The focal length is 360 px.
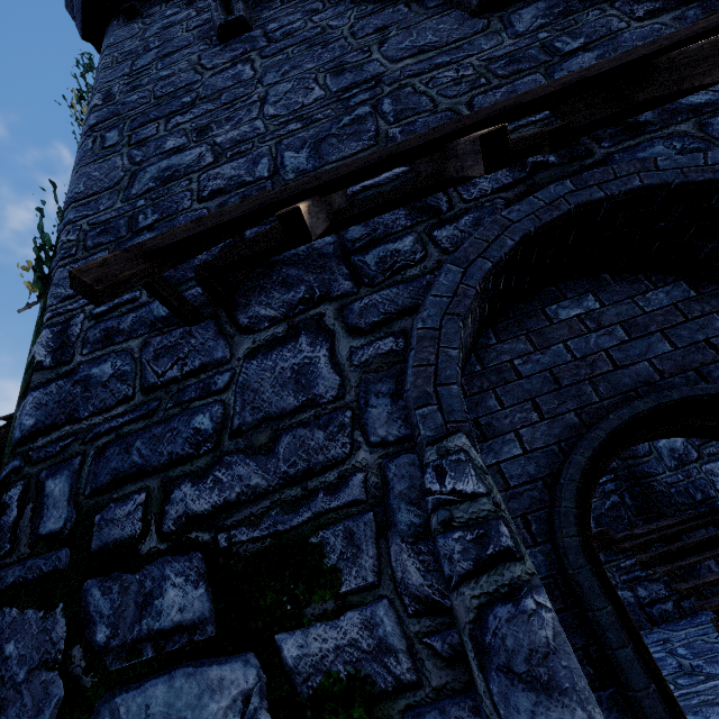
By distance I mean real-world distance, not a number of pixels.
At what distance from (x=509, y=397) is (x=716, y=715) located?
492 cm

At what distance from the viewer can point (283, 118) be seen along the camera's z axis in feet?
13.7

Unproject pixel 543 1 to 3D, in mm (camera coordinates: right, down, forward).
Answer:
(2078, -4047, 4066)

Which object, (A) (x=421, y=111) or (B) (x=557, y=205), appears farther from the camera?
(A) (x=421, y=111)

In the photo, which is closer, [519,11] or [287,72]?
[519,11]

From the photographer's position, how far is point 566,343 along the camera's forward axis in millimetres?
3043

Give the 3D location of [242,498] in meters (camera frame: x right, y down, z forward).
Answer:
(-0.72, 0.85, 2.20)

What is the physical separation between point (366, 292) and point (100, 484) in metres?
2.30

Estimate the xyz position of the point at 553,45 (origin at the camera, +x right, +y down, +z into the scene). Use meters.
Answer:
(1.96, -3.17, 3.63)

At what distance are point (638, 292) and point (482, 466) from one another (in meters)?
2.46

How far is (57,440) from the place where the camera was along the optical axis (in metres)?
2.73

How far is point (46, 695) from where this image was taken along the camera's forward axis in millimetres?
1941

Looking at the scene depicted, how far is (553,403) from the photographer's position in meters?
2.83

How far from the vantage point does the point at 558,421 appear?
276 centimetres

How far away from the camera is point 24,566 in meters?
2.32

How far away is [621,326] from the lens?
9.90 feet

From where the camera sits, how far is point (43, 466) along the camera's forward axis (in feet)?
8.70

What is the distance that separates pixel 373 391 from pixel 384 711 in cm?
154

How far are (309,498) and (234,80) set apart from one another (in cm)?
564

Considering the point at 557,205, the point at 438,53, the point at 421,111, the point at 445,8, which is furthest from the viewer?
the point at 445,8

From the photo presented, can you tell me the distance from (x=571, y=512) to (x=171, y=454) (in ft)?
8.85

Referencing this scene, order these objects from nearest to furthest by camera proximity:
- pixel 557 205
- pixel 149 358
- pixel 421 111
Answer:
pixel 557 205 → pixel 149 358 → pixel 421 111

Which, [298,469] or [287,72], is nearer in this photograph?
[298,469]
